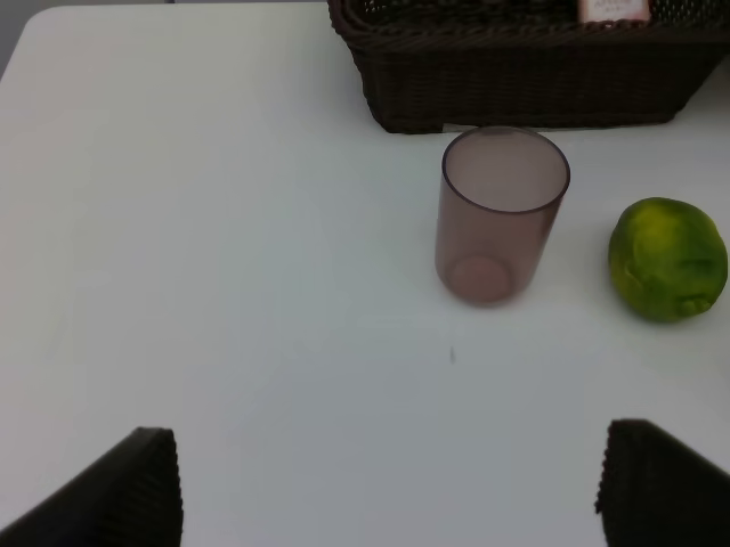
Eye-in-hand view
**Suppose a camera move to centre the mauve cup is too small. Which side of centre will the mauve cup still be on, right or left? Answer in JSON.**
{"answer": "right"}

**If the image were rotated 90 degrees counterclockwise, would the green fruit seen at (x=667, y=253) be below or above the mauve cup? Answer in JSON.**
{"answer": "above"}

